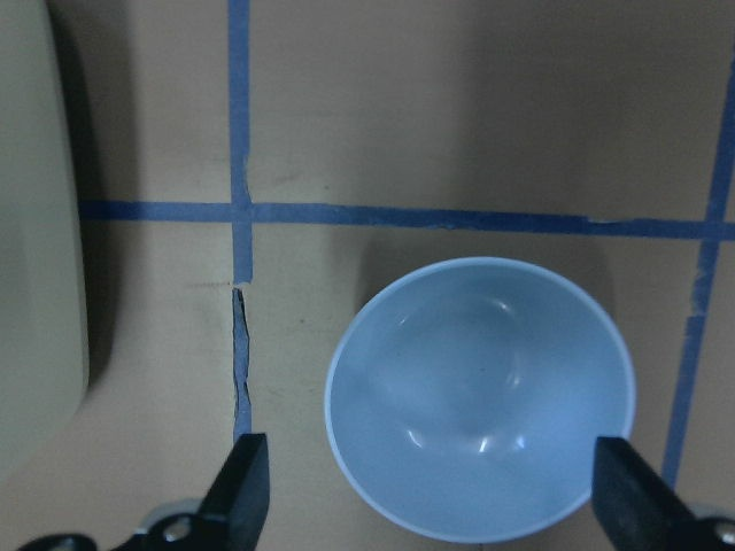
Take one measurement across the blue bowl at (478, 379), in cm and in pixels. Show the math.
True span ≈ 13.5 cm
Opposite edges: (397, 524), (556, 274)
Apparent span = sqrt((556 - 397)^2 + (524 - 274)^2) = 296 px
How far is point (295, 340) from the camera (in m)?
0.288
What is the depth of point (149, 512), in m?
0.314
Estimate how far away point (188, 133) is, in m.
0.264
